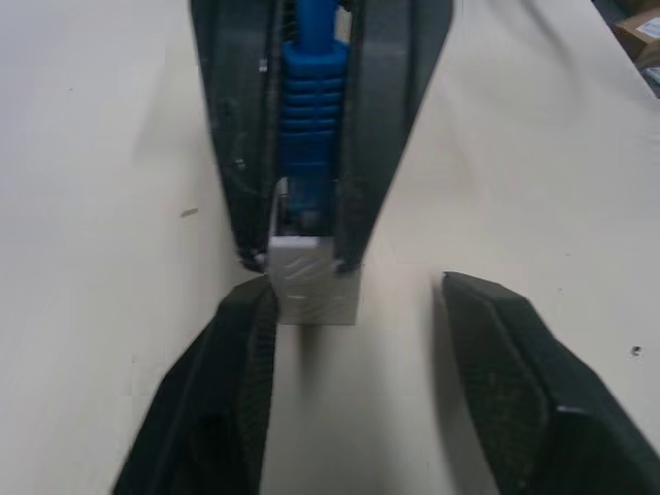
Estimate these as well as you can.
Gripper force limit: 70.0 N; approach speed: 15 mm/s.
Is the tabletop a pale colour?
Yes, it's whitish.
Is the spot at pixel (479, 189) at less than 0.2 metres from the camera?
Yes
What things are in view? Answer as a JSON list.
["blue cable connector", "pale grey block-shaped piece", "black jaws", "black gripper fingers", "white tabletop", "cardboard box"]
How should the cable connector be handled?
Grip it gently and avoid bending the cable.
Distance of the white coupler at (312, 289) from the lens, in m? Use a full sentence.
From the lens, the white coupler at (312, 289) is about 0.088 metres away.
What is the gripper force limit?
70.0 N
